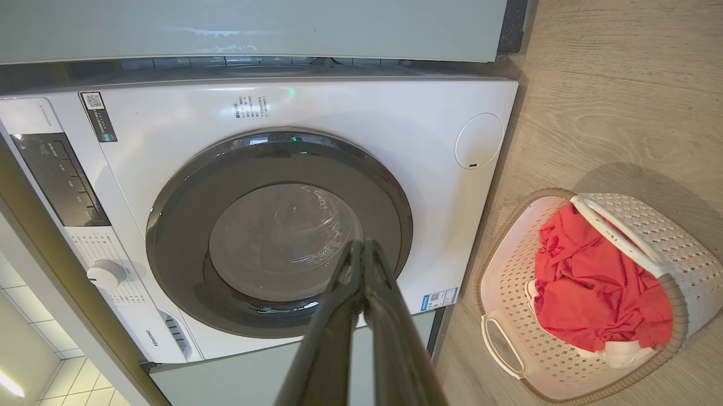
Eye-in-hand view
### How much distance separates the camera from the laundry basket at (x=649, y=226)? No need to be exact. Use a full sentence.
The distance between the lens and the laundry basket at (x=649, y=226) is 30cm.

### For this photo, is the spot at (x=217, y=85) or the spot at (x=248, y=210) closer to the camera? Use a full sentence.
Comparing the spot at (x=217, y=85) with the spot at (x=248, y=210), the nearer to the camera is the spot at (x=217, y=85).

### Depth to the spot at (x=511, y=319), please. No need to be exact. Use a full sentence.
Relative to the camera, the spot at (x=511, y=319) sits at a depth of 49cm.

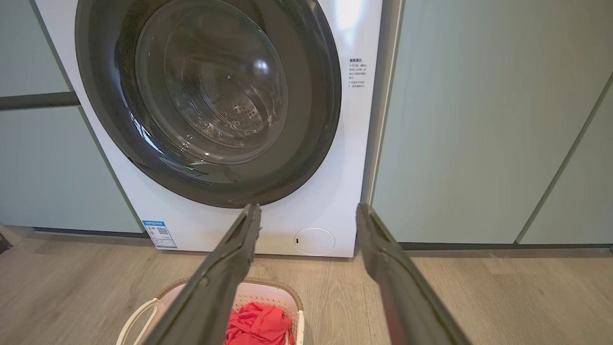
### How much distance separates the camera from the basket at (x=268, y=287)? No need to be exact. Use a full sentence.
The distance between the lens and the basket at (x=268, y=287) is 48cm.

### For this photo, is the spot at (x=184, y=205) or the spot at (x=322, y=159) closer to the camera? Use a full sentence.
Comparing the spot at (x=184, y=205) with the spot at (x=322, y=159), the nearer to the camera is the spot at (x=322, y=159).

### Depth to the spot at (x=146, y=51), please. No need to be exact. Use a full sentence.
Relative to the camera, the spot at (x=146, y=51) sits at a depth of 42cm.

